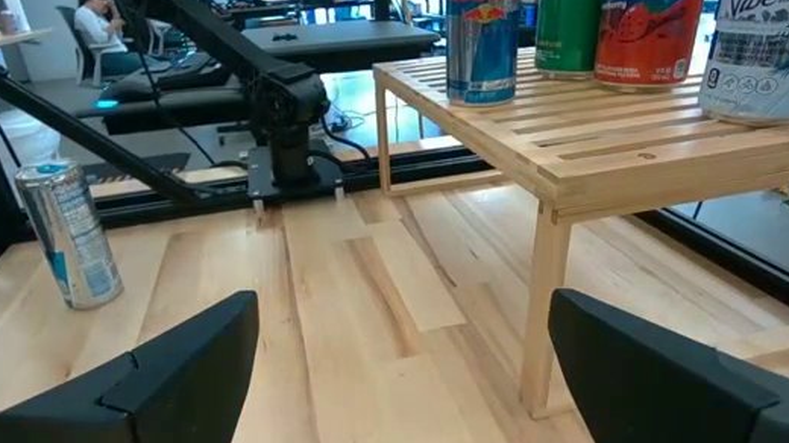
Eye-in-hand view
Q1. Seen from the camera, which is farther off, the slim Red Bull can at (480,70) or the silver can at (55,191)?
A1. The silver can

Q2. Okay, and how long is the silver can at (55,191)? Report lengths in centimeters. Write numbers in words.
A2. Fourteen centimetres

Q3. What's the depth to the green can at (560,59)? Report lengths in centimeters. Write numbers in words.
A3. Forty-two centimetres

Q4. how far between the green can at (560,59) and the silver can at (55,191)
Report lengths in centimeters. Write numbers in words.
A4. Forty-four centimetres

